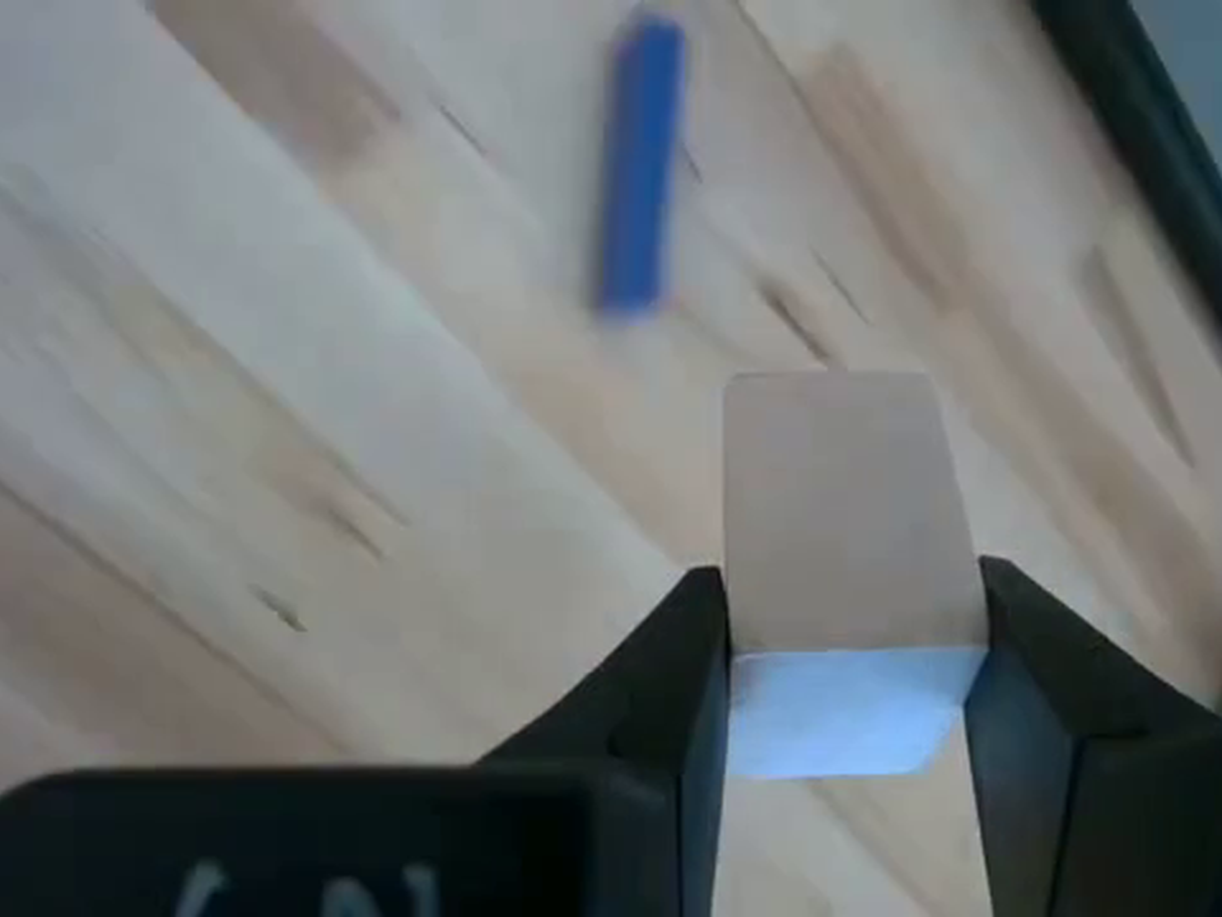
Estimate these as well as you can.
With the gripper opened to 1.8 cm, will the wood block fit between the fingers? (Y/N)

N

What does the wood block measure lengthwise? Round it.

I'd guess 5 cm.

